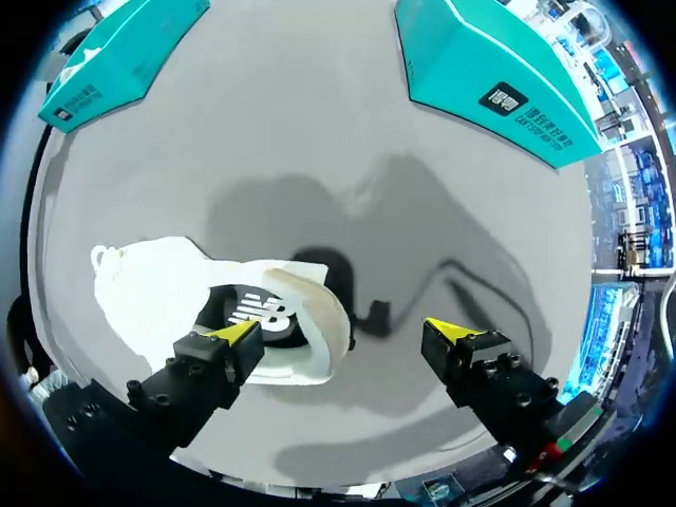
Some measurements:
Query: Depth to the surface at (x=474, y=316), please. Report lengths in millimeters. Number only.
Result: 241
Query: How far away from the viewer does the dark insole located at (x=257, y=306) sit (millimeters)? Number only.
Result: 187
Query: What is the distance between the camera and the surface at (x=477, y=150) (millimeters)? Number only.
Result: 252
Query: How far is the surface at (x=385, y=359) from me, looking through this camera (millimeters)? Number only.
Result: 224
